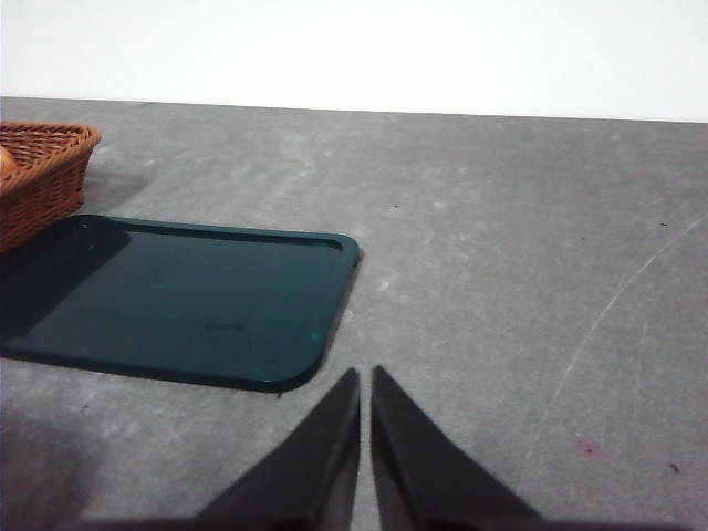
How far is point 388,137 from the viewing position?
613mm

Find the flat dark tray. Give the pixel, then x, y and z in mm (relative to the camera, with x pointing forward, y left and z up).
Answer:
(167, 293), at (348, 136, -21)

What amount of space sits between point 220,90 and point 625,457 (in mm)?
685

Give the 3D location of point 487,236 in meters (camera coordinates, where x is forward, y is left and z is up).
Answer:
(0.409, -0.102, 0.023)

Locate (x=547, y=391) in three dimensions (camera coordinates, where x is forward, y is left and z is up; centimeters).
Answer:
(27.0, -9.9, -6.8)

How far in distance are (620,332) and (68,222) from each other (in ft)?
1.435

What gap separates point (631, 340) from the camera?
302 millimetres

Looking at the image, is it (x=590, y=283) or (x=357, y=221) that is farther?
(x=357, y=221)

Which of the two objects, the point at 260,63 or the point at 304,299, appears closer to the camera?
the point at 304,299

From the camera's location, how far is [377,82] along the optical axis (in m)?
0.680

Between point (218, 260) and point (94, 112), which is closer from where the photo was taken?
point (218, 260)

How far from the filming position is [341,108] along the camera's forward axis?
70.8 centimetres

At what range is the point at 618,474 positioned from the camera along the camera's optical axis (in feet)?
0.747

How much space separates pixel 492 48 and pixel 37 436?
61.8 centimetres

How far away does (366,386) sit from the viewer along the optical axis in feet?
0.904

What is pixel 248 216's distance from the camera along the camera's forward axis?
1.470 ft

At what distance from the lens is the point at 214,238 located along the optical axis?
41.0cm

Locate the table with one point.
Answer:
(531,243)

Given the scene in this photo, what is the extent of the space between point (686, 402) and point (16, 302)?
417mm
